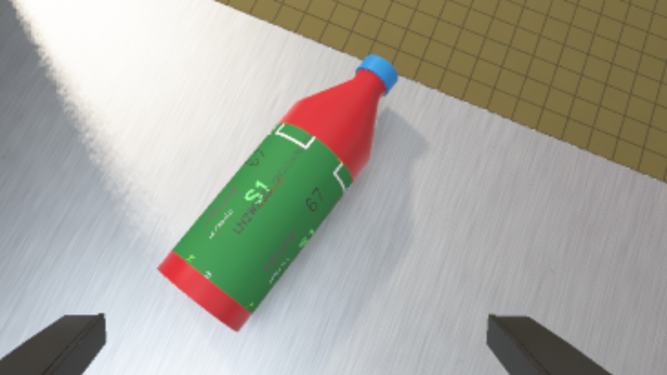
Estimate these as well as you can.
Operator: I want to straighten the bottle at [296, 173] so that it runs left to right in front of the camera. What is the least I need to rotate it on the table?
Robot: 54 degrees.
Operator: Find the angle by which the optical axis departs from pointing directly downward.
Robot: 16 degrees.
